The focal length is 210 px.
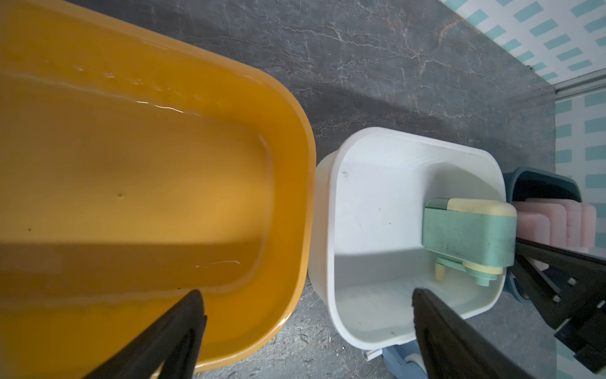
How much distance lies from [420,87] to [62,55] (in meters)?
0.348

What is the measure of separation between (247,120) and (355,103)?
5.14 inches

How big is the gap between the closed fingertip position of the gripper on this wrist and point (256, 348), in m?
0.070

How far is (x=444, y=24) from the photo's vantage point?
325 mm

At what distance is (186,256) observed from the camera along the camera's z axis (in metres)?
0.166

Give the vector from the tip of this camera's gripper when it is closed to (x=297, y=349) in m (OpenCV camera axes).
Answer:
(-0.008, 0.099, 0.109)

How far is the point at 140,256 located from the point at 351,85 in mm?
249

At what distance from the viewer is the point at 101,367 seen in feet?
0.197

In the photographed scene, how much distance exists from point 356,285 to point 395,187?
11.9 centimetres

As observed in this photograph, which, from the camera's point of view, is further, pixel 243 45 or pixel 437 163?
pixel 437 163

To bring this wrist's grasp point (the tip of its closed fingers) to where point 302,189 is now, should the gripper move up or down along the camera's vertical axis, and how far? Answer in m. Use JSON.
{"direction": "up", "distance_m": 0.047}

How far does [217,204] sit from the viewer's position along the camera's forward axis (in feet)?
0.579

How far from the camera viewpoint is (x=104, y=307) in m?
0.144

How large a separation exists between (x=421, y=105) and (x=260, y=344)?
1.035ft

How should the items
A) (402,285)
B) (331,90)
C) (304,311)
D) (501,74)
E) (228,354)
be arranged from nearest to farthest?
(228,354), (304,311), (331,90), (402,285), (501,74)

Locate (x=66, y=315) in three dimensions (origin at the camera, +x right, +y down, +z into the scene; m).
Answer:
(-0.154, 0.079, 0.136)

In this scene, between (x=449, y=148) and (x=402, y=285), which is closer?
(x=449, y=148)

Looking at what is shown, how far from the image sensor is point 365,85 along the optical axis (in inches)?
9.92

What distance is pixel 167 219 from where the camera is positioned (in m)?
0.162

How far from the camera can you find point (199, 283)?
6.65 inches

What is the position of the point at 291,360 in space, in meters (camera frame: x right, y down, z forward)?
(-0.013, 0.158, 0.201)

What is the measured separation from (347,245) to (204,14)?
0.800 feet

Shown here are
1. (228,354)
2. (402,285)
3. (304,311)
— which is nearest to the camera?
(228,354)

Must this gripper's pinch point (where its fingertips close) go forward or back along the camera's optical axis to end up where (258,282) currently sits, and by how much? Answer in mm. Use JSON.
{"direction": "forward", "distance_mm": 85}

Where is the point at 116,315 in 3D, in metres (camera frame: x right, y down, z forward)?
(-0.129, 0.084, 0.144)

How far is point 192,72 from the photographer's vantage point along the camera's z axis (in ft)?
0.426
